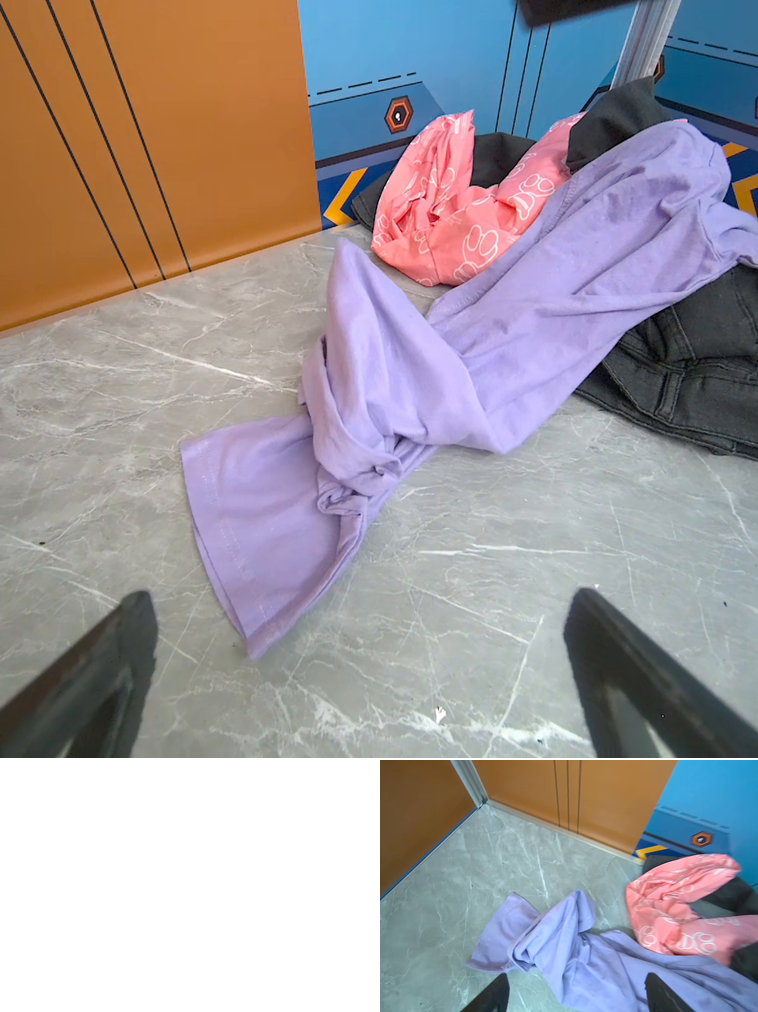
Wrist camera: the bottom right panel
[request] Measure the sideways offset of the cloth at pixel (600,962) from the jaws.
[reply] Maybe 0.05 metres to the right.
